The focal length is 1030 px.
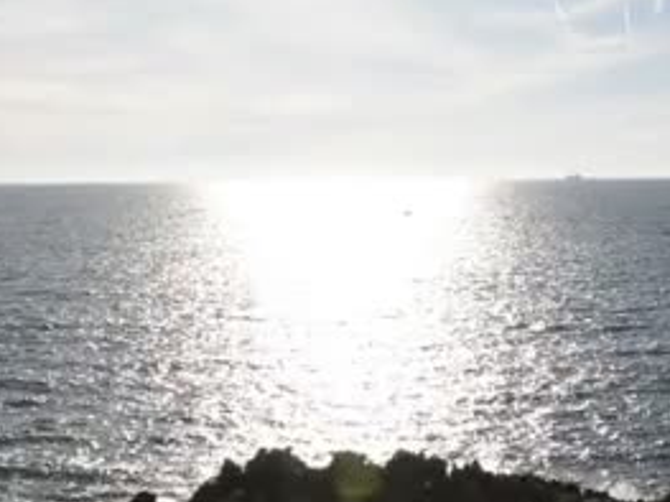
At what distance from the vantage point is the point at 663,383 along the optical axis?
58.1 m

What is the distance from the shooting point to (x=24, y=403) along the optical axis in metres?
55.8

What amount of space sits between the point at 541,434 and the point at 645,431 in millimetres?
4828

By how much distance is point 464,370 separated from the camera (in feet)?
219

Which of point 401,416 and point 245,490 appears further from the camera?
point 401,416

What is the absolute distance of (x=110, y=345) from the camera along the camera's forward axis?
76234 mm

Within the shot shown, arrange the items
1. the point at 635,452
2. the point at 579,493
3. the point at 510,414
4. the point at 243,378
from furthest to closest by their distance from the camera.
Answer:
the point at 243,378, the point at 510,414, the point at 635,452, the point at 579,493

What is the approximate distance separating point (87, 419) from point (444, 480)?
23217mm

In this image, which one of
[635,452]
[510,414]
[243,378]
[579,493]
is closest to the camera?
[579,493]

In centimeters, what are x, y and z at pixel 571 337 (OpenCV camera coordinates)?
(1736, 632, 7566)

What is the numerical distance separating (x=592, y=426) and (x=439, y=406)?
9774mm

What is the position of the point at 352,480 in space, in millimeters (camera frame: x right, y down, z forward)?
(661, 8339, 38042)

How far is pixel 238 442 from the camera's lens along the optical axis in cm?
4983

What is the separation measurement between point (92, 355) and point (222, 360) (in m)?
8.86

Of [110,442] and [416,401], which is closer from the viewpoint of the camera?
[110,442]

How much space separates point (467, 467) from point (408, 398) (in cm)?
2236

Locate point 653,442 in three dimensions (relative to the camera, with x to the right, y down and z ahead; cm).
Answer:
(1434, 858, 4665)

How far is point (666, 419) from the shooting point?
50391mm

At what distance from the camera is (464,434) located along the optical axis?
50.6m

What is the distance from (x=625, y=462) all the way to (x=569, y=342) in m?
29.9

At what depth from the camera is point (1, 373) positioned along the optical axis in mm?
63683

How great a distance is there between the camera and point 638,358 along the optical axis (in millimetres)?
65951
